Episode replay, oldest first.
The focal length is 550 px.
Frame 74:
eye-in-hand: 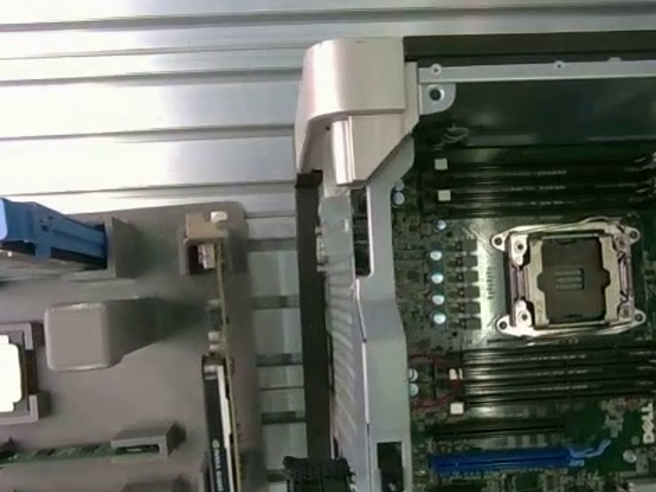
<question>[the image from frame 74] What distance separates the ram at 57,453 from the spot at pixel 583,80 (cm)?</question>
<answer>36</answer>
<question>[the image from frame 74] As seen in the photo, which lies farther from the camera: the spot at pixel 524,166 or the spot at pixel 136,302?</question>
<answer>spot at pixel 524,166</answer>
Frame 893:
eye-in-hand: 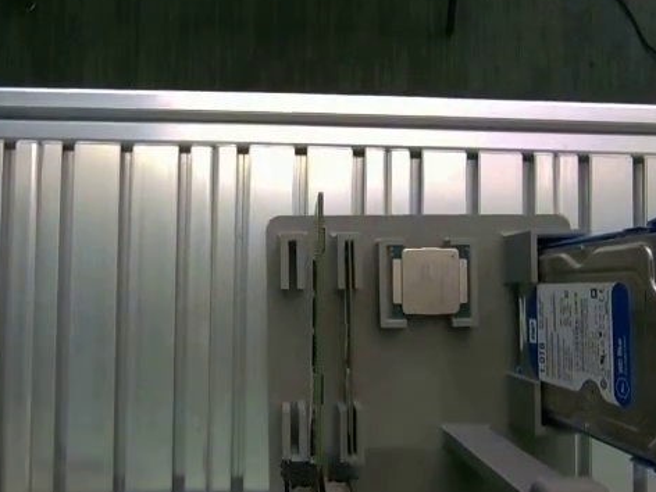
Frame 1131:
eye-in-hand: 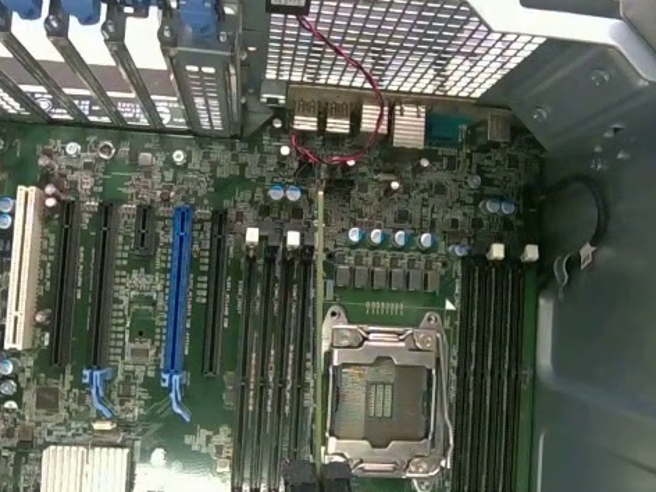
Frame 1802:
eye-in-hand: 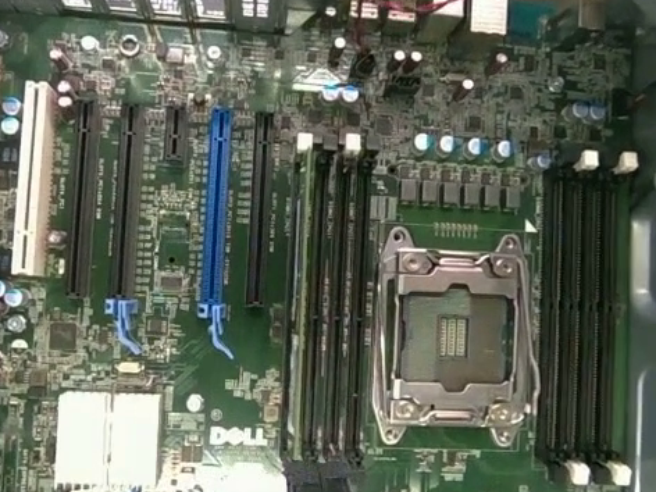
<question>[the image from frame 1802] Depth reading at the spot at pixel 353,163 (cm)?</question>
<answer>26</answer>
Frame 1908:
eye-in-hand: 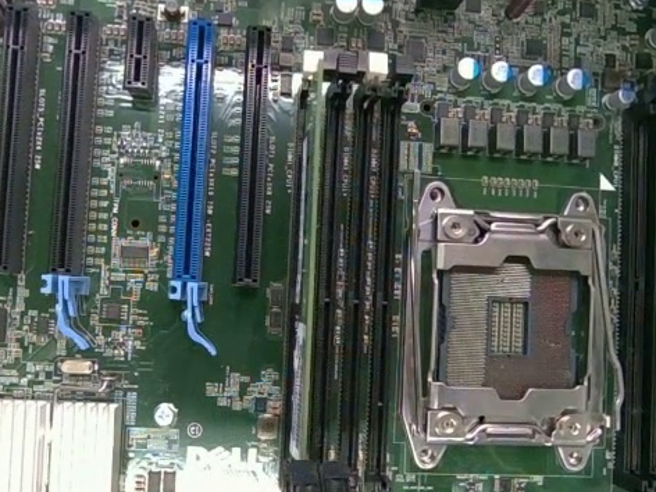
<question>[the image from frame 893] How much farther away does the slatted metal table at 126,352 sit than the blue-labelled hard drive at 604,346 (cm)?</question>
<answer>8</answer>
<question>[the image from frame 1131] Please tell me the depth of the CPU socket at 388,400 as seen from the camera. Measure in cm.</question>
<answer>31</answer>
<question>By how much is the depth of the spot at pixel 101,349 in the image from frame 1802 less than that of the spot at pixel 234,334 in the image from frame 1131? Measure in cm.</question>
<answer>5</answer>
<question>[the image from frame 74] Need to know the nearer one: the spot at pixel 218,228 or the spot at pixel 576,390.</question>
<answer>spot at pixel 218,228</answer>
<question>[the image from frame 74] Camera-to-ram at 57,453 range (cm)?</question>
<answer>34</answer>
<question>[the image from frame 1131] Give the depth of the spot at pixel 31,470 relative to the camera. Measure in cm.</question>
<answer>28</answer>
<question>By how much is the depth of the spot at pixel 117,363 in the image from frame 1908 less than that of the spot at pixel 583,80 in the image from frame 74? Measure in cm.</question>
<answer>5</answer>
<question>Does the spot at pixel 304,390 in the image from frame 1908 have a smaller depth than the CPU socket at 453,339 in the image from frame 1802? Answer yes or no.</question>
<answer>Yes</answer>
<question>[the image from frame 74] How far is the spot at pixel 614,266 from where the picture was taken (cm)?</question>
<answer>38</answer>
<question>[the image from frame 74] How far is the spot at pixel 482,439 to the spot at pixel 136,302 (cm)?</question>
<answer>24</answer>
